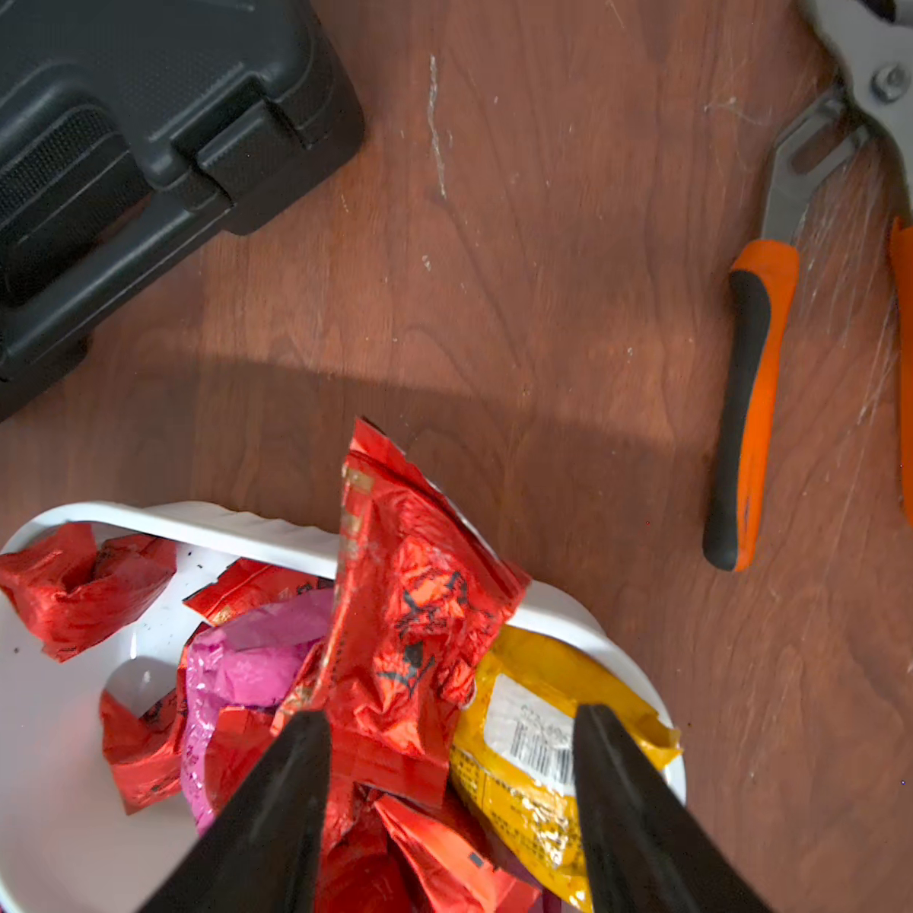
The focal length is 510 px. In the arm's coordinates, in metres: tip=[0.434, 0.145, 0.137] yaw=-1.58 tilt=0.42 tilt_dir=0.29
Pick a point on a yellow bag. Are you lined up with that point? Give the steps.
Yellow bag: pixel (537, 676)
Where the gripper would land: (477, 654)
Offset right in the image ~ 0.016 m
Offset up in the image ~ -0.011 m
Image right, in the arm's axes = (cos(yaw), sin(yaw)) = (cos(-1.58), sin(-1.58)) = (-0.009, -1.000)
Image up, in the arm's axes = (-sin(yaw), cos(yaw)) = (1.000, -0.009)
Move = offset right * image right + offset up * image up = 0.016 * (-0.009, -1.000) + (-0.011) * (1.000, -0.009) = (-0.011, -0.016) m
Target = tip + move = (0.434, 0.145) + (-0.011, -0.016) = (0.423, 0.129) m
Length of the move = sqrt((-0.011)**2 + (-0.016)**2) = 0.019 m
Lined up (within 0.02 m)? 0.019 < 0.02, so yes
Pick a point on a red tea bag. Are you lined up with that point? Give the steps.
Red tea bag: pixel (76, 587)
Where the gripper would land: (477, 654)
Offset right in the image ~ -0.146 m
Offset up in the image ~ -0.002 m
Image right, in the arm's axes = (cos(yaw), sin(yaw)) = (cos(-1.58), sin(-1.58)) = (-0.009, -1.000)
Image up, in the arm's axes = (-sin(yaw), cos(yaw)) = (1.000, -0.009)
Move = offset right * image right + offset up * image up = -0.146 * (-0.009, -1.000) + (-0.002) * (1.000, -0.009) = (-0.001, 0.146) m
Target = tip + move = (0.434, 0.145) + (-0.001, 0.146) = (0.433, 0.291) m
Length of the move = sqrt((-0.001)**2 + 0.146**2) = 0.146 m
Lined up (within 0.02 m)? 0.146 >= 0.02, so no
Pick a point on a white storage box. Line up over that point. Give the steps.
White storage box: pixel (65, 854)
Where the gripper would land: (477, 654)
Offset right in the image ~ -0.172 m
Offset up in the image ~ -0.114 m
Image right, in the arm's axes = (cos(yaw), sin(yaw)) = (cos(-1.58), sin(-1.58)) = (-0.009, -1.000)
Image up, in the arm's axes = (-sin(yaw), cos(yaw)) = (1.000, -0.009)
Move = offset right * image right + offset up * image up = -0.172 * (-0.009, -1.000) + (-0.114) * (1.000, -0.009) = (-0.112, 0.173) m
Target = tip + move = (0.434, 0.145) + (-0.112, 0.173) = (0.322, 0.318) m
Length of the move = sqrt((-0.112)**2 + 0.173**2) = 0.206 m
Lined up to begin with (within 0.02 m)? 0.206 >= 0.02, so no
